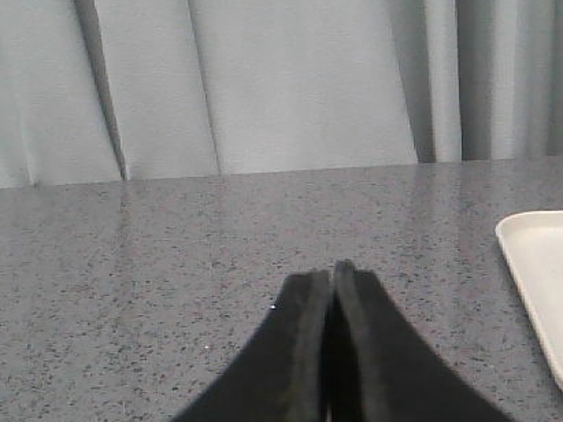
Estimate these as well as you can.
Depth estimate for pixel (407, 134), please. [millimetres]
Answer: 636 millimetres.
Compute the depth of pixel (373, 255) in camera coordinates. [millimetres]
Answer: 437 millimetres.
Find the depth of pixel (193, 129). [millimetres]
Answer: 629 millimetres.
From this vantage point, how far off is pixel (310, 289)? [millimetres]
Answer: 112 millimetres.
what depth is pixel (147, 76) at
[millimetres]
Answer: 604 millimetres.
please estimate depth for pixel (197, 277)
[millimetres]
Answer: 428 millimetres.
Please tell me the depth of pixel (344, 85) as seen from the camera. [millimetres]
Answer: 611 millimetres.
